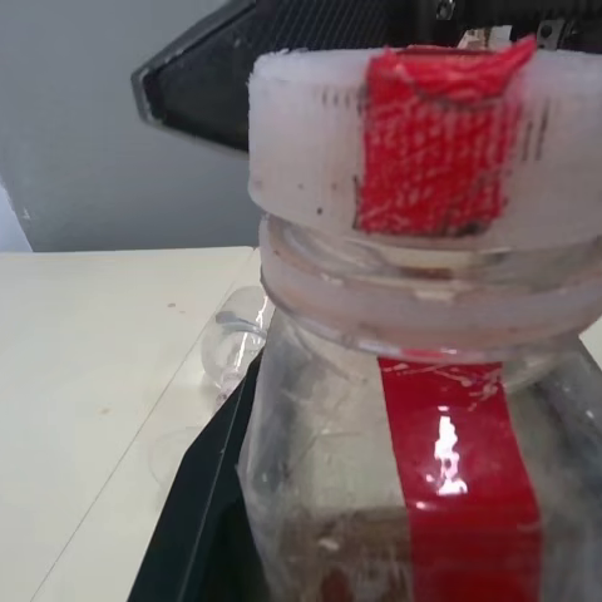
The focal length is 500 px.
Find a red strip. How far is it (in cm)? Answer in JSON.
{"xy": [440, 131], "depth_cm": 5.6}
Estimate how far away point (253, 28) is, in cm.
7.8
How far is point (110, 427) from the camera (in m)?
0.362
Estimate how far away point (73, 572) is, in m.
0.268
